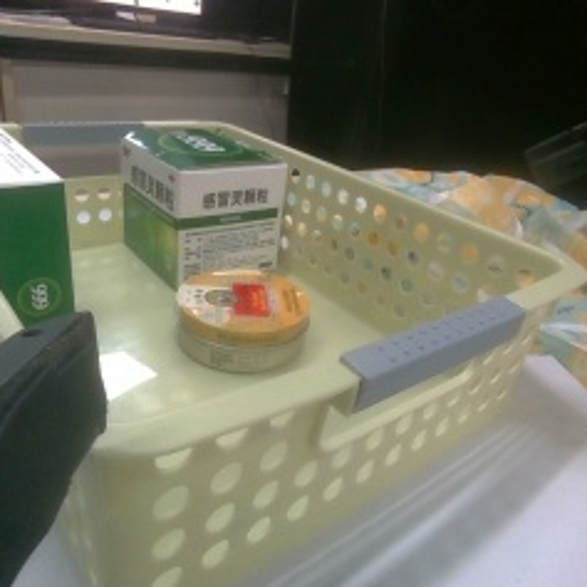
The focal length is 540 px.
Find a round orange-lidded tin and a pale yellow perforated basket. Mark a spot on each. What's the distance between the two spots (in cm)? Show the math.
Round orange-lidded tin: at (246, 320), depth ~ 26.3 cm
Pale yellow perforated basket: at (417, 283), depth ~ 28.7 cm
Difference across the image ~ 9.1 cm
Depth difference = 28.7 - 26.3 = 2.4 cm
Distance = sqrt(difference across the image**2 + depth difference**2) = sqrt(9.1**2 + 2.4**2) = 9.4 cm
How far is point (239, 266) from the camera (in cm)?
34.9
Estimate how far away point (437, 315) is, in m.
0.28
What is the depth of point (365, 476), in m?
0.19
